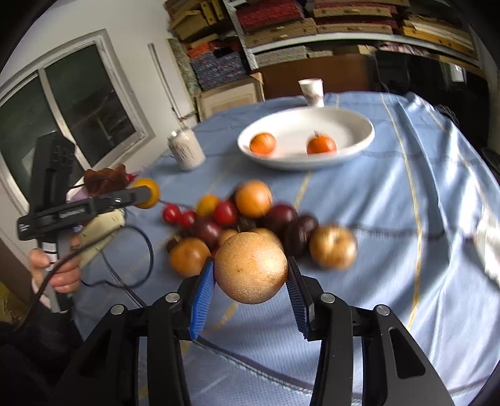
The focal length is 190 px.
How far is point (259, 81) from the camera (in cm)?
119.4
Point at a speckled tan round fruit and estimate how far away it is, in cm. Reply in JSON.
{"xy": [250, 267], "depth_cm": 10.1}
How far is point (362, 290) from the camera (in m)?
0.134
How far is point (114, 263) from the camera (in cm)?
25.0
